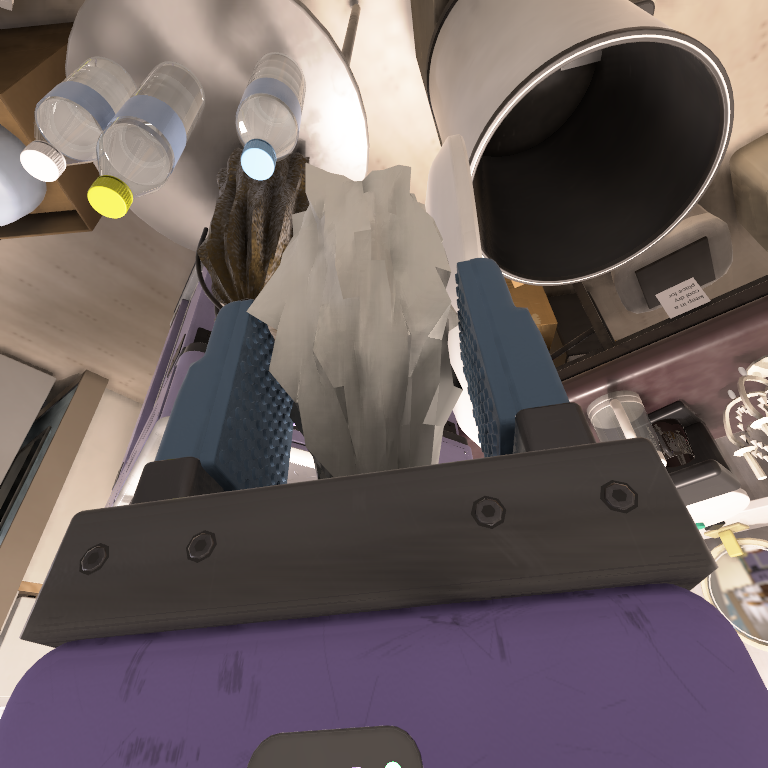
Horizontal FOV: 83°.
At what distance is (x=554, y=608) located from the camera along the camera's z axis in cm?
5.3

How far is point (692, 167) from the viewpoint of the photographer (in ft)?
1.468

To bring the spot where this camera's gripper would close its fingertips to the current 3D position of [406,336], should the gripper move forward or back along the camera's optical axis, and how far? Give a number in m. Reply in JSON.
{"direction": "back", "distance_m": 0.026}

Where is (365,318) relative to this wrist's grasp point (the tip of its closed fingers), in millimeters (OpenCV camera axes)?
(1, 0, -26)

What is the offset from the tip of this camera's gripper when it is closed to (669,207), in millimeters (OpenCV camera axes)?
(317, -177, 345)

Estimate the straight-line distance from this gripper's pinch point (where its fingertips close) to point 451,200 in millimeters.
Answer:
167

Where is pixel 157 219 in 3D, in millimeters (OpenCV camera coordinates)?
(-363, -264, 699)

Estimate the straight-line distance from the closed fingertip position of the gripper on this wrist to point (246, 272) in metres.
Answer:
0.408

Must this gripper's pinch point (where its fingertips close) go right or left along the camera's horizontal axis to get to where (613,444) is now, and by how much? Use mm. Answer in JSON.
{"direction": "right", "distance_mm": 39}

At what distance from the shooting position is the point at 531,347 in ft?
0.290

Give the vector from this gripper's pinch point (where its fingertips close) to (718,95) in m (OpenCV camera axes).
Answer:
(0.294, -0.233, 0.246)

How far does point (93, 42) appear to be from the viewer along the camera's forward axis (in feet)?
1.697

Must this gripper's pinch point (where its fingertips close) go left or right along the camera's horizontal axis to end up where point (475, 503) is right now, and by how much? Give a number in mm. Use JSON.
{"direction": "right", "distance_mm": 18}

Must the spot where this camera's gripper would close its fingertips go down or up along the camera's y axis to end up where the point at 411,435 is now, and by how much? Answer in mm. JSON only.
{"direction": "down", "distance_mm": 29}

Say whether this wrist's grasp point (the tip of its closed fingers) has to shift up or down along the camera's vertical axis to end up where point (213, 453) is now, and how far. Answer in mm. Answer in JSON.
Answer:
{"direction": "down", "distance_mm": 30}

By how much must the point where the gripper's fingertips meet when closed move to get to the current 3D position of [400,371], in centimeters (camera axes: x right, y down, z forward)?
(0.9, 1.3, -2.7)

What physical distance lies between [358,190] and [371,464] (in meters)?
0.072

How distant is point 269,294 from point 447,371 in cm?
5.1

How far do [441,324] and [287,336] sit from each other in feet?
0.128

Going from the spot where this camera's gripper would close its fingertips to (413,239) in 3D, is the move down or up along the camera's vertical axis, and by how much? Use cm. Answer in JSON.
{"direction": "up", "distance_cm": 2.1}
